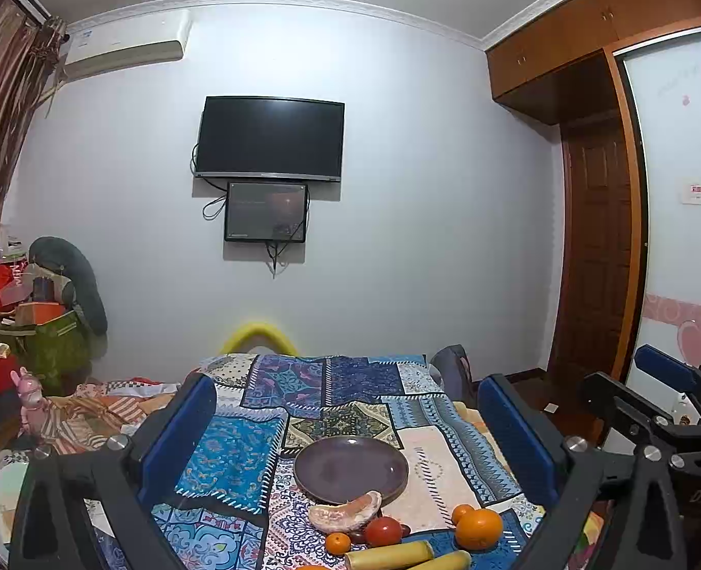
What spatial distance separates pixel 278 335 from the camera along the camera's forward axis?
1.560 m

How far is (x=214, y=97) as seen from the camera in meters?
1.261

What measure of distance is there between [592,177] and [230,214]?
2283 millimetres

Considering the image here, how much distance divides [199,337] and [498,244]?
6.038 feet

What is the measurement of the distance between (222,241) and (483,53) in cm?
216.4

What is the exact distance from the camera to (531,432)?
0.253 ft

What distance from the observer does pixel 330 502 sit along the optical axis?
379 mm

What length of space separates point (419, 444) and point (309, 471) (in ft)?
0.760

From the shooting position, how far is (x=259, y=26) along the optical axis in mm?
1297

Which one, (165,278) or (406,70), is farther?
(406,70)

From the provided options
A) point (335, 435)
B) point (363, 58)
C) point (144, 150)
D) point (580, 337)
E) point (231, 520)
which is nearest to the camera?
point (231, 520)

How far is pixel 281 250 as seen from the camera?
60.07 inches

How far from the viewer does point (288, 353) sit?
157.9 cm

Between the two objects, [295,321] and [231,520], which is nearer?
[231,520]

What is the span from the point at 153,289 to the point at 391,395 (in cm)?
128.5

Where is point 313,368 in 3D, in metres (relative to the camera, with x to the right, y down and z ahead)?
(-0.106, 0.237, 0.873)

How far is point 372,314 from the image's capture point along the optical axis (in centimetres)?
169.3

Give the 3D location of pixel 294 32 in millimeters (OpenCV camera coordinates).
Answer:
(-316, -1448, 1354)

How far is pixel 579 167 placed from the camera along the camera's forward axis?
1707 mm

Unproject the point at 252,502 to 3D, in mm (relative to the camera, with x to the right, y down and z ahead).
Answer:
(-150, 333, 383)

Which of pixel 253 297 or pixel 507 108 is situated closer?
pixel 253 297

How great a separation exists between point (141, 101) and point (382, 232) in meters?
1.546

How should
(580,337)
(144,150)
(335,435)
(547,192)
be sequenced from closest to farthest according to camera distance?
(335,435), (144,150), (580,337), (547,192)
